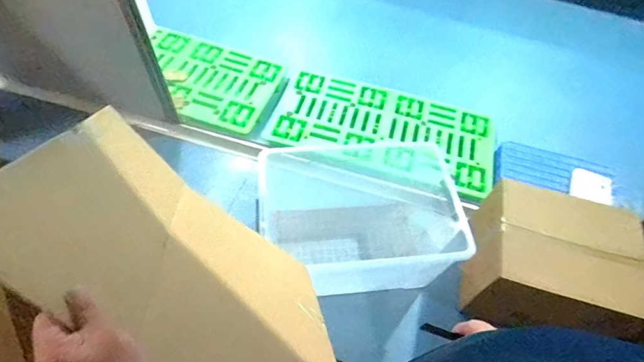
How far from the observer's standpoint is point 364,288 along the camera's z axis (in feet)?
4.702

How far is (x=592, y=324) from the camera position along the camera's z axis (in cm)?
117.4

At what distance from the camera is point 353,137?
178.6 centimetres

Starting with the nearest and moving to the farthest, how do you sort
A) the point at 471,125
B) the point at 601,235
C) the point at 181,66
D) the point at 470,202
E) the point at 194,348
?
the point at 194,348
the point at 601,235
the point at 470,202
the point at 471,125
the point at 181,66

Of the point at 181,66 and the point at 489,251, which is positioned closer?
the point at 489,251

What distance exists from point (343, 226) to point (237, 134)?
0.671 m

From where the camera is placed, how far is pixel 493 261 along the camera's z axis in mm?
1284

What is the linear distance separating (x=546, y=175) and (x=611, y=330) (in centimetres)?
72.9

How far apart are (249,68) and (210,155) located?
544 mm

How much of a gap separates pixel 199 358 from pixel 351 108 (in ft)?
4.916

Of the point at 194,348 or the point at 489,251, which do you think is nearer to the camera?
the point at 194,348

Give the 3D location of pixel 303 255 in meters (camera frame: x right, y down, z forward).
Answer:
(-0.078, 0.318, 1.577)

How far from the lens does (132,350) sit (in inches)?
14.02

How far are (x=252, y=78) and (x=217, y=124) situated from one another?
1.103 feet

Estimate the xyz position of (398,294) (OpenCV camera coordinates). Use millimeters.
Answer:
(296, 437, 1424)

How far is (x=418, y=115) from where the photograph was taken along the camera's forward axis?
6.105ft

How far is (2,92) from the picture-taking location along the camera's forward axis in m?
1.780

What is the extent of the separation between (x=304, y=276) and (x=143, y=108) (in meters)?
1.313

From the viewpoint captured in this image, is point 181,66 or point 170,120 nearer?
point 170,120

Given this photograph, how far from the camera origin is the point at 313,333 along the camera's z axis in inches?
28.57

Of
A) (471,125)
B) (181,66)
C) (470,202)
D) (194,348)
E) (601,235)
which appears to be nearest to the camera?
(194,348)

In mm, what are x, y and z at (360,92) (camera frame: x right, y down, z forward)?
(199, -458, 1939)

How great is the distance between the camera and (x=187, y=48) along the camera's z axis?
2.068m
